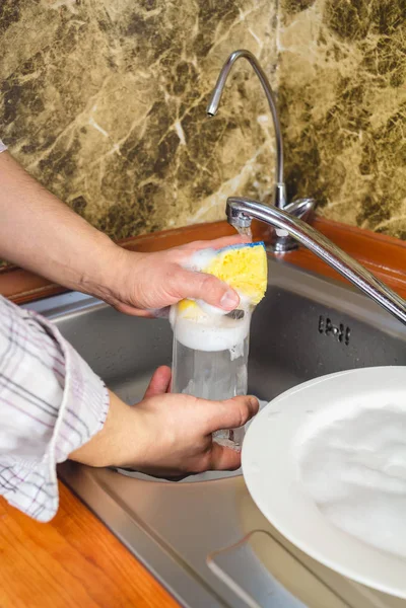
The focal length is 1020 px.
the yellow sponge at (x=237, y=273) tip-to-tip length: 87 mm
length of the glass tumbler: 135 mm
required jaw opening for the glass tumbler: 70 mm
